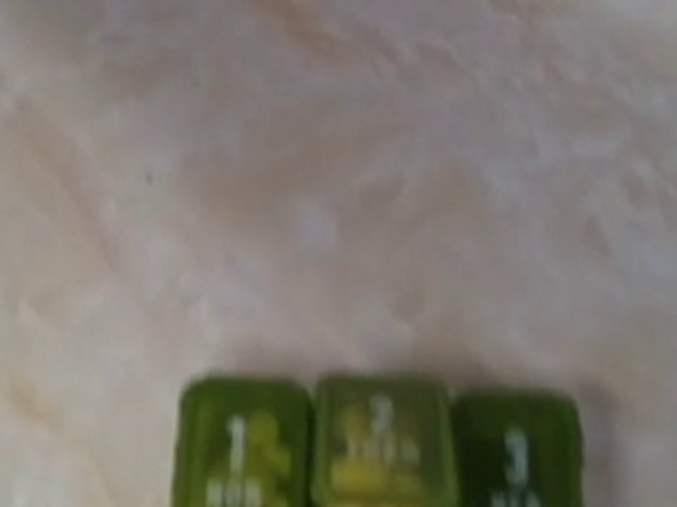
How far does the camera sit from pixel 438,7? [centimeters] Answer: About 31.2 cm.
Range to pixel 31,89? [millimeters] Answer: About 300 mm.
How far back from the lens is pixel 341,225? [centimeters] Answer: About 28.4 cm.
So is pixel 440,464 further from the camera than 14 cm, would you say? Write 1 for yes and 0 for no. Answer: 1
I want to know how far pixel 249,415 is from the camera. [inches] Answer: About 9.3 in.
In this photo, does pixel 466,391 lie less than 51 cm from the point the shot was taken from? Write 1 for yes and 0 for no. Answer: 1
